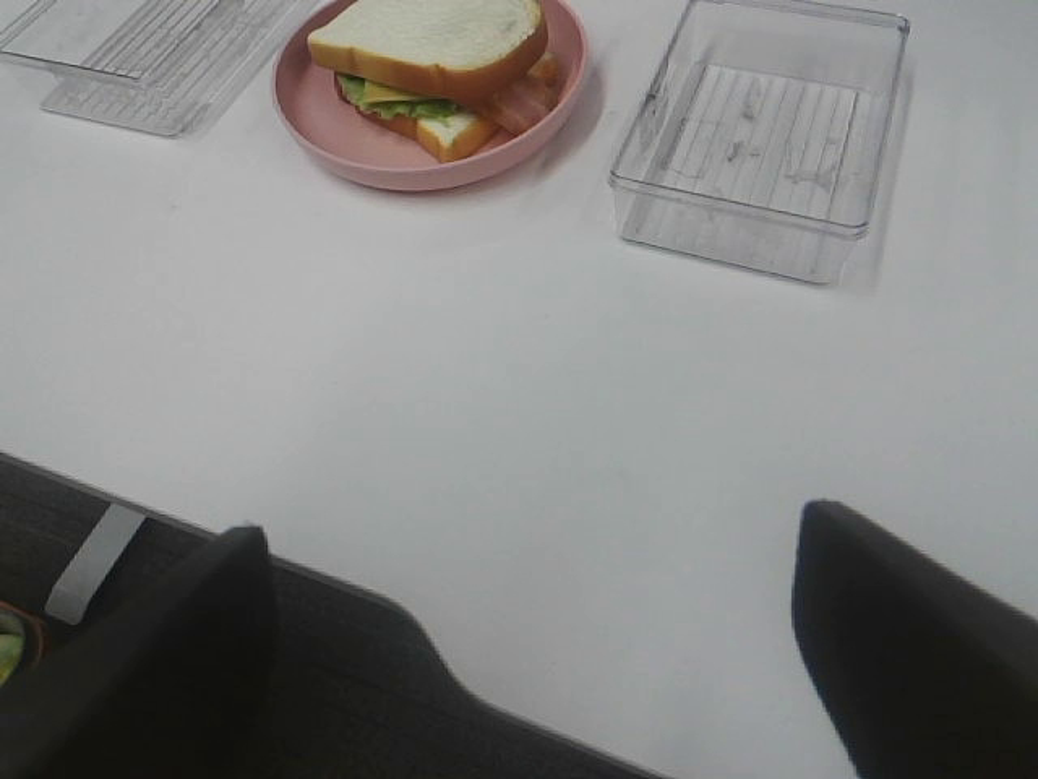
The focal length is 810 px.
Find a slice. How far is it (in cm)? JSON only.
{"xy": [456, 49], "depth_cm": 48.0}
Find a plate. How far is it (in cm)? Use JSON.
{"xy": [359, 150], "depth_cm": 51.4}
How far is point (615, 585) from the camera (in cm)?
35.3
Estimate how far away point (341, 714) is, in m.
0.419
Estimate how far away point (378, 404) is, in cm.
41.4
